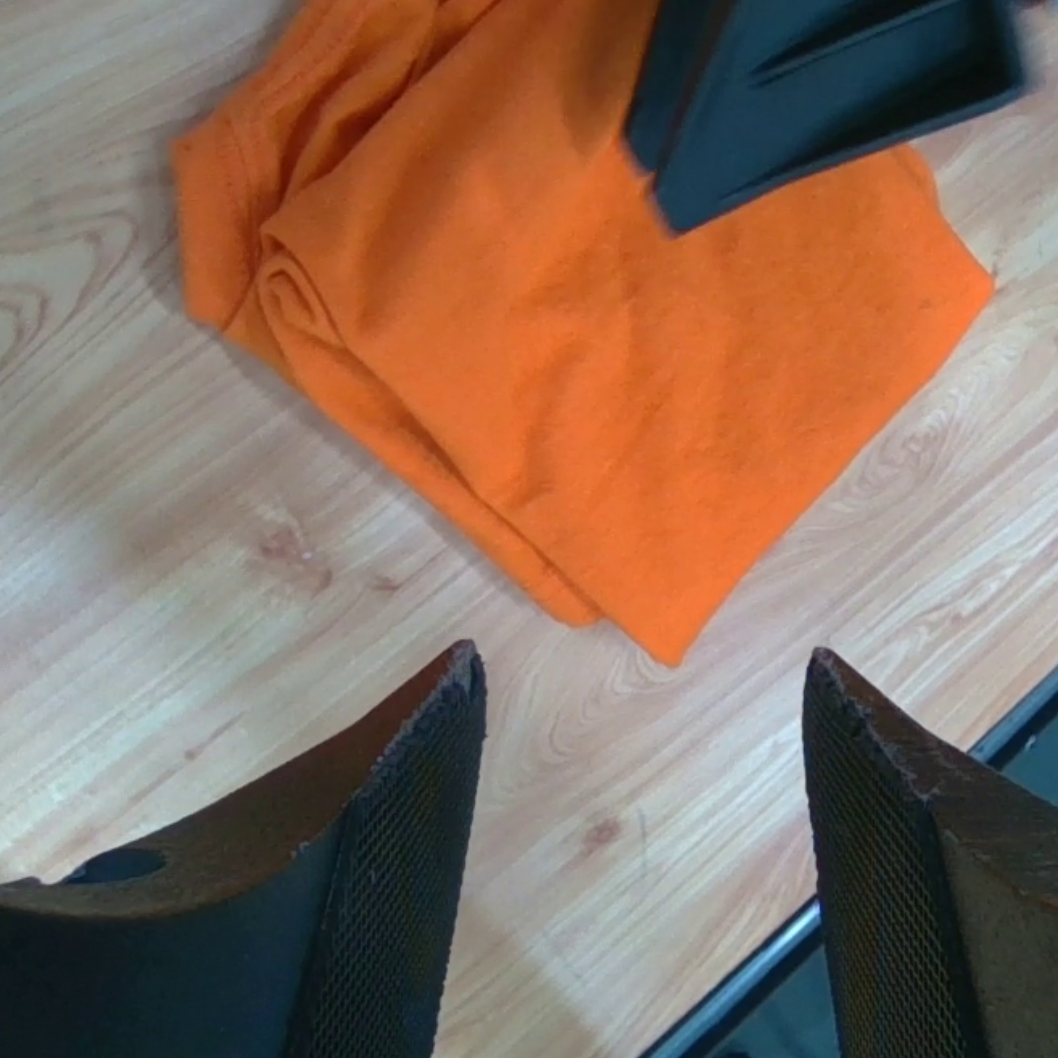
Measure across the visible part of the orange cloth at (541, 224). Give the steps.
True size ≈ 21.4 cm
Edge pixels: (294, 20), (840, 472)
Apparent size = √((840 - 294)² + (472 - 20)²) = 709 px
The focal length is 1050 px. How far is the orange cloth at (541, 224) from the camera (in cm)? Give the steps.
Depth = focal length × true size / apparent size = 1050 × 21.4 / 709 = 31.7 cm
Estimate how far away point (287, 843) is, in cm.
8.0
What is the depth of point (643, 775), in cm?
40.7
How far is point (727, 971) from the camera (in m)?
0.47
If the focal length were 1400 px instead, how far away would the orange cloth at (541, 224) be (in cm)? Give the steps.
Depth = focal length × true size / apparent size = 1400 × 21.4 / 709 = 42.3 cm
